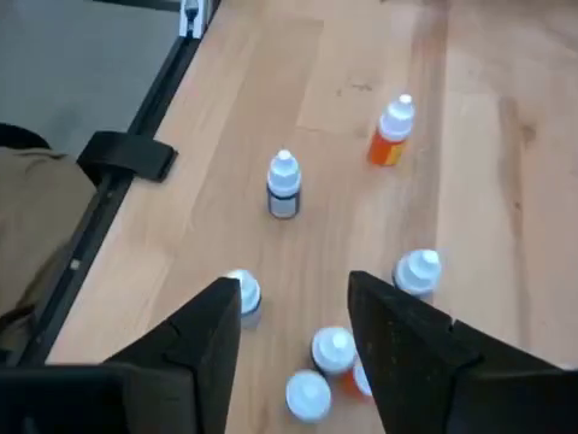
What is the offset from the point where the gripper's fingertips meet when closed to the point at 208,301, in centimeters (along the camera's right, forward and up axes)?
(-1.9, -2.7, 0.1)

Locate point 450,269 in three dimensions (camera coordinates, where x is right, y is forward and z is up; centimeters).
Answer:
(8.5, 21.1, -2.8)

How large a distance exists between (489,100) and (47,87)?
1.640 meters

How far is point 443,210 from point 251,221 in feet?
0.361

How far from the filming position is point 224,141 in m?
0.252

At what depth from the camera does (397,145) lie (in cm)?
22.6

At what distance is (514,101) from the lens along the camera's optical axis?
26.8cm

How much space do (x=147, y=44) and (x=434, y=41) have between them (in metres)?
1.545

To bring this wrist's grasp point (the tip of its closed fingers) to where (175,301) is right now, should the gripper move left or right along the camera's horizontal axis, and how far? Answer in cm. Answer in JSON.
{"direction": "left", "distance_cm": 6.2}

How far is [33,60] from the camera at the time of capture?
4.976 feet

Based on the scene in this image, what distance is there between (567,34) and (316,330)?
287 mm

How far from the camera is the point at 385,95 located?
0.271 meters

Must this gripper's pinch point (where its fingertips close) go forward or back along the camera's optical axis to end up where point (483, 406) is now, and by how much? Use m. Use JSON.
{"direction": "back", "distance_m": 0.055}

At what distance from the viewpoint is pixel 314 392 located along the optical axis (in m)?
0.145

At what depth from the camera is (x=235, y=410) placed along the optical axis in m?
0.177

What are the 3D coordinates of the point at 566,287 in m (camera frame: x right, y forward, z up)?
(0.141, 0.208, -0.036)

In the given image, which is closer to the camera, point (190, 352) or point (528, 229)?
point (190, 352)

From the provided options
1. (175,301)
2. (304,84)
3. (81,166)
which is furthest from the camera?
(304,84)

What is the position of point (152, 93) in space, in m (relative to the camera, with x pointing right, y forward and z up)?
(-0.099, 0.274, 0.089)

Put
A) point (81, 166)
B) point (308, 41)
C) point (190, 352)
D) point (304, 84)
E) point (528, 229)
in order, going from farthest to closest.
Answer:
point (308, 41), point (304, 84), point (81, 166), point (528, 229), point (190, 352)

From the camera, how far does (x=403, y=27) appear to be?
0.305m

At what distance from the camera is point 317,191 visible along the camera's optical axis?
234 millimetres

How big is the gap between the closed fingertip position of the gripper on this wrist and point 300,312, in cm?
9.5

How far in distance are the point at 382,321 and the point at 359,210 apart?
0.147m

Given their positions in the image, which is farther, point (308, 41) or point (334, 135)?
point (308, 41)

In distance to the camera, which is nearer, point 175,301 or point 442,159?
point 175,301

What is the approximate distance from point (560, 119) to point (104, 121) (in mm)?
1393
